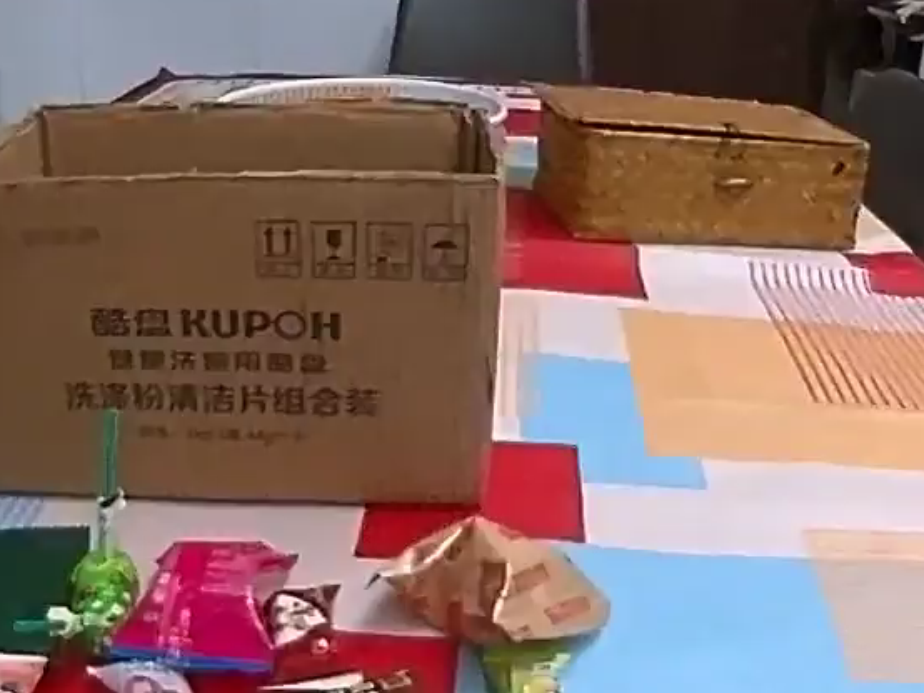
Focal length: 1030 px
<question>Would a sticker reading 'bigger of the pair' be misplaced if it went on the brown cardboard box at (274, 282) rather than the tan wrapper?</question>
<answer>no</answer>
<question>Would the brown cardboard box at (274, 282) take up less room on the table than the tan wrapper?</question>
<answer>no</answer>
